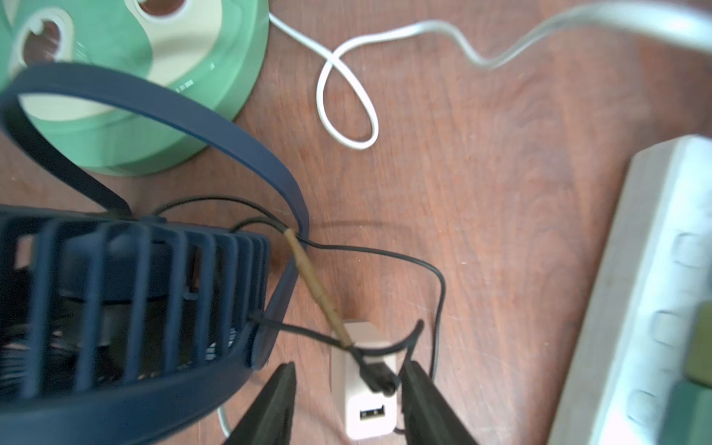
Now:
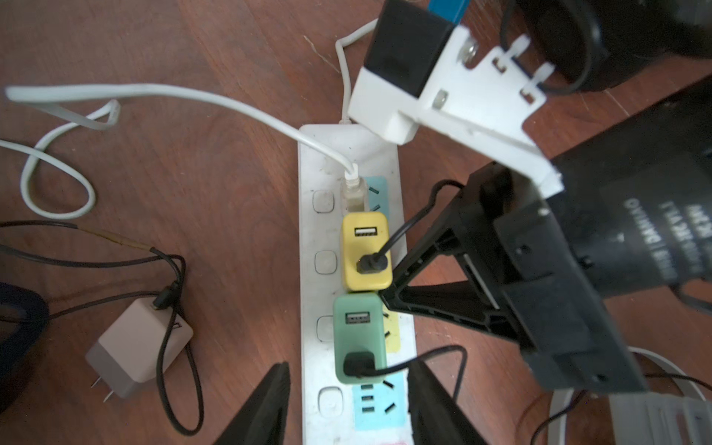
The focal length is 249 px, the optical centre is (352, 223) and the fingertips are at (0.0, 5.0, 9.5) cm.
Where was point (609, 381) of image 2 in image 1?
out of view
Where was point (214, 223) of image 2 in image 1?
[494, 210]
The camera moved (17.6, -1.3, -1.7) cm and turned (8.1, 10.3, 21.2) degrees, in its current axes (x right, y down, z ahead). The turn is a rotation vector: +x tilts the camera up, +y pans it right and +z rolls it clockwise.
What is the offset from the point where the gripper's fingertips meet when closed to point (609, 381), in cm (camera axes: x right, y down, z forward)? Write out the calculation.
Same point in image 1: out of view, so can't triangulate
Depth ≈ 8.2 cm
Right of the camera ≈ 8.5 cm
Down from the camera ≈ 4.9 cm
Offset = (right, down, depth) − fingertips = (8.5, 4.9, 8.2) − (0.0, 5.0, 9.5) = (8.5, -0.1, -1.3) cm
Between the fingers? no
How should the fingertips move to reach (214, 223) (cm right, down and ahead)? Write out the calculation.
Same point in image 1: (494, 210)
Lens distortion: small
With the camera's turn undone = (494, 210) rotated by (-8.1, -10.3, -21.2) degrees = (433, 206)
Parallax in x = 433 − 214 = 219 px
Pixels from centre = 433 − 352 = 81 px
Depth = (focal length × move right − pixels from centre × move ahead) / parallax = (249 × 17.6 − 81 × (-1.7)) / 219 = (4382.4 − (-137.7)) / 219 = 4520.1 / 219 = 20.6 cm
Right of the camera = (x − centre x) × depth / focal length = (214 − 352) × 20.6 / 249 = -11.4 cm
Down from the camera = (y − centre y) × depth / focal length = (223 − 223) × 20.6 / 249 = 0.0 cm
Offset = (right, down, depth) − fingertips = (-11.4, 0.0, 20.6) − (0.0, 5.0, 9.5) = (-11.4, -5.0, 11.1) cm
Between the fingers? no
